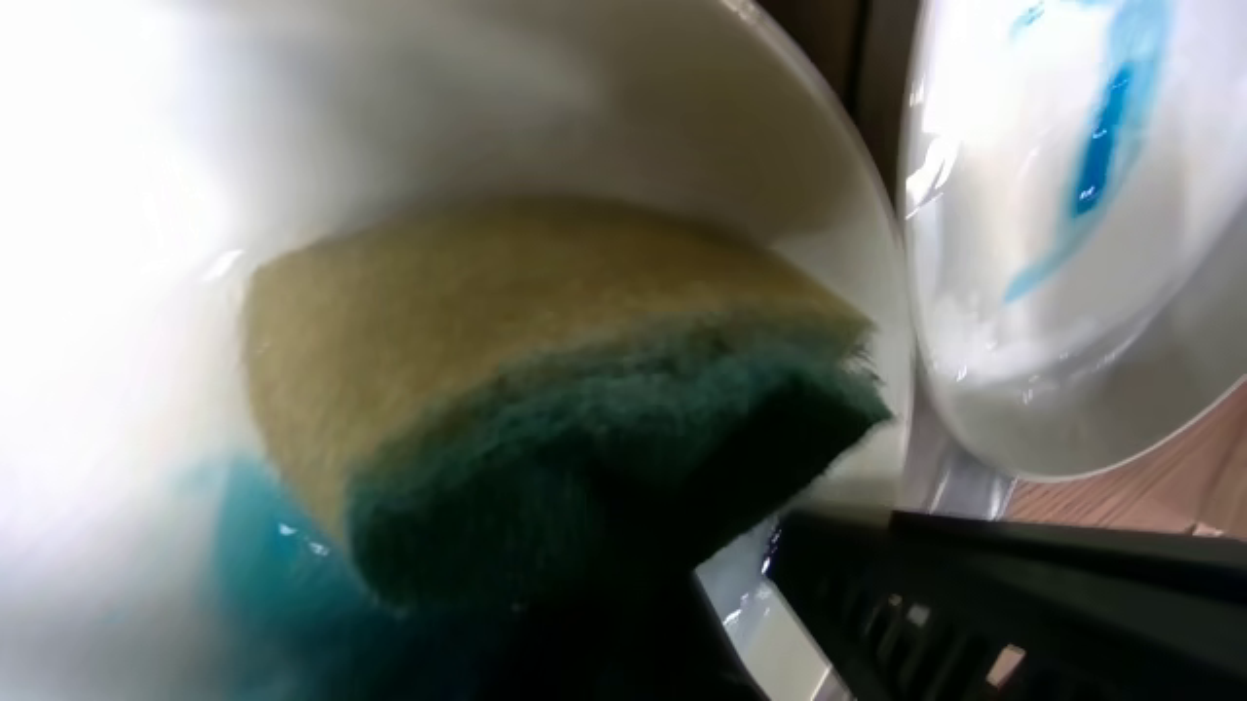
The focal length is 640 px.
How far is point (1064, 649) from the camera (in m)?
0.086
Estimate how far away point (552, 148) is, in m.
0.083
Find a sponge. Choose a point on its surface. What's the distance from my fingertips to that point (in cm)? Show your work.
Where the fingertips would meet: at (617, 576), depth ≈ 9.5 cm
Sponge: at (560, 382), depth ≈ 7.7 cm
Ahead = object depth − fingertip depth = 7.7 − 9.5 = -1.8 cm
Right of the fingertips ≈ -0.7 cm
Down from the fingertips ≈ -3.0 cm
Total distance = √(ahead² + right² + down²) = √((-1.8)² + (-0.7)² + (-3.0)²) = 3.6 cm
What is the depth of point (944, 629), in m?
0.103
